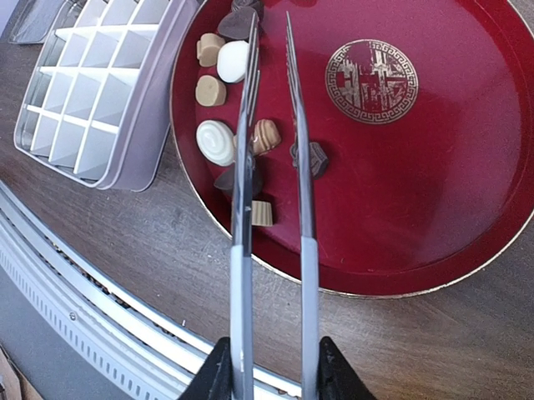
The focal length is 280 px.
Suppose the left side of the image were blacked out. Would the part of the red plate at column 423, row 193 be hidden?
no

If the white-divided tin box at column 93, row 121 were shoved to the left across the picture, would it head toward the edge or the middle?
the edge

